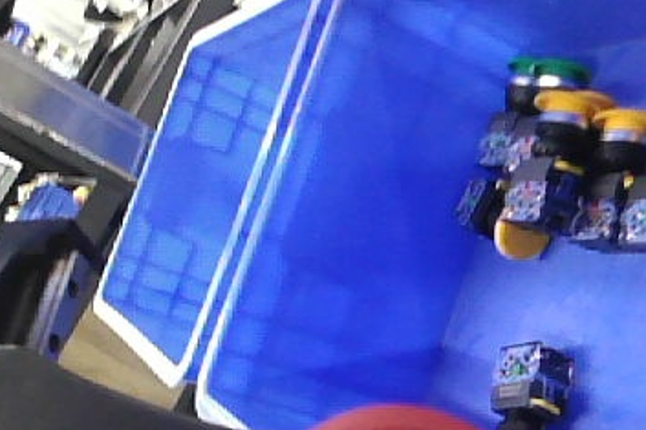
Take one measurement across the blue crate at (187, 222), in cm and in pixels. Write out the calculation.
Real size: about 32.1 cm
Edges: (139, 353), (269, 3)
Size in the image = sqrt((269 - 139)^2 + (353 - 3)^2) = 373 px
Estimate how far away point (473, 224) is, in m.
0.602
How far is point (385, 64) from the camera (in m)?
0.595
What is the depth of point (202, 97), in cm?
98.2
